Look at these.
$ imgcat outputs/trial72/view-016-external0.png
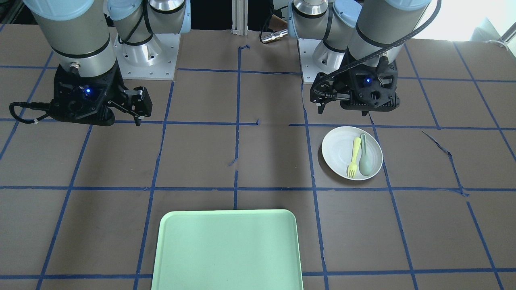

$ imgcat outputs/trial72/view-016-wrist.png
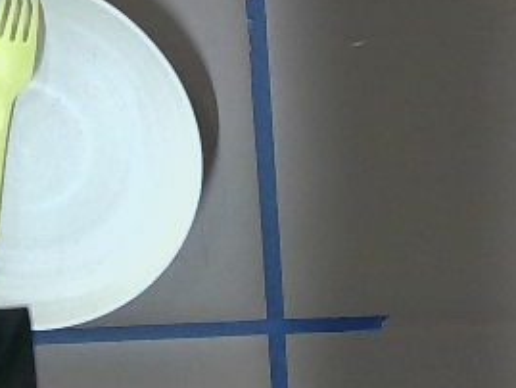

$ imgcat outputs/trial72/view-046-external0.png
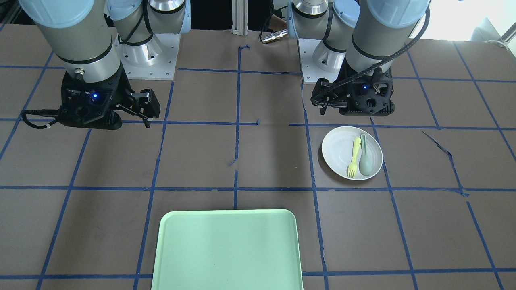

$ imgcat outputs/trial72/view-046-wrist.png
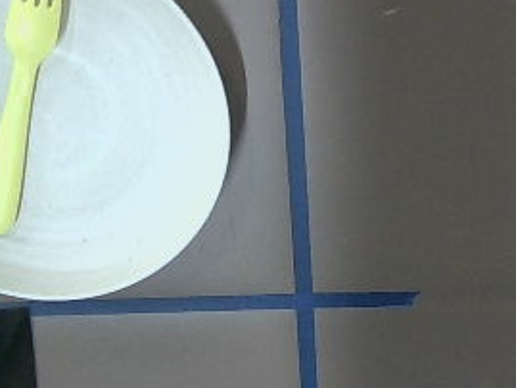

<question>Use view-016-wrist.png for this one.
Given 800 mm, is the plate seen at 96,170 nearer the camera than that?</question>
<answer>Yes.</answer>
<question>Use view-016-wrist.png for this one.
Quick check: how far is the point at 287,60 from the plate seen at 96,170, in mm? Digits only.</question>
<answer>119</answer>
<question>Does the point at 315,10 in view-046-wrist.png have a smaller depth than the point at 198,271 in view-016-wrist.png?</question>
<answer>Yes.</answer>
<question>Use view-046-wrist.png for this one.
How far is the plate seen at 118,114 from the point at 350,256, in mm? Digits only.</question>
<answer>147</answer>
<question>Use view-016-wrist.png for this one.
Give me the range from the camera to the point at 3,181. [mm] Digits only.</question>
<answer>484</answer>
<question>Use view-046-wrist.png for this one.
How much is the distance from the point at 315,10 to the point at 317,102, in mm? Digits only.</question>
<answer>49</answer>
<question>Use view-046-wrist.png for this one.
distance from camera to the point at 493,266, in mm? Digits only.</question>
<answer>493</answer>
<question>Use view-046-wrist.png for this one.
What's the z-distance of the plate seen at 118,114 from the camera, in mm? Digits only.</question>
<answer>469</answer>
